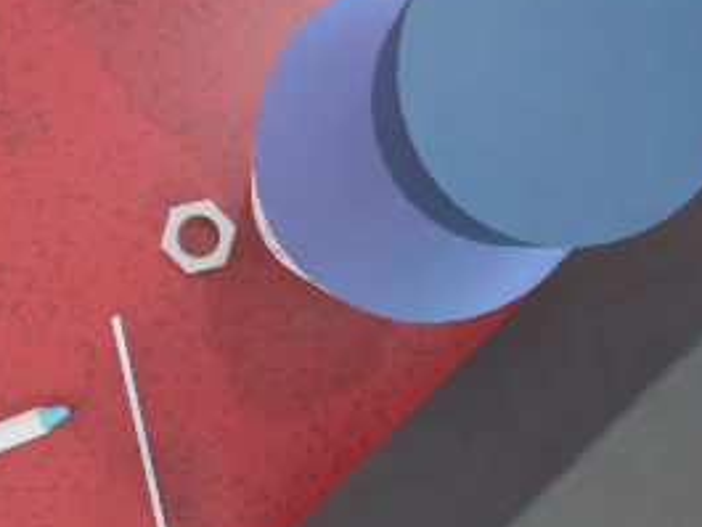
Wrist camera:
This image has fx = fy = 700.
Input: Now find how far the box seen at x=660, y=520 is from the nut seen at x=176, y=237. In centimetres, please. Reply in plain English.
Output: The real-world distance between the nut seen at x=176, y=237 and the box seen at x=660, y=520 is approximately 13.6 centimetres.
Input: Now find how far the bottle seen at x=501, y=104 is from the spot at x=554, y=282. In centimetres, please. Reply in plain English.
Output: The real-world distance between the spot at x=554, y=282 and the bottle seen at x=501, y=104 is approximately 16.2 centimetres.
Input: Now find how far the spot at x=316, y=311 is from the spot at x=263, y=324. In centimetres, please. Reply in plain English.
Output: The real-world distance between the spot at x=263, y=324 and the spot at x=316, y=311 is approximately 1.7 centimetres.
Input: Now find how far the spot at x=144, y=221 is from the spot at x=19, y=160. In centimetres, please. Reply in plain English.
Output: The real-world distance between the spot at x=19, y=160 and the spot at x=144, y=221 is approximately 4.1 centimetres.
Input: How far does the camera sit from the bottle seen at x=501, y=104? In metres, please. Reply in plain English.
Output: The bottle seen at x=501, y=104 appears at a camera distance of 0.062 metres.
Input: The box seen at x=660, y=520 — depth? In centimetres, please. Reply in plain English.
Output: The box seen at x=660, y=520 lies at roughly 13.9 centimetres from the camera.
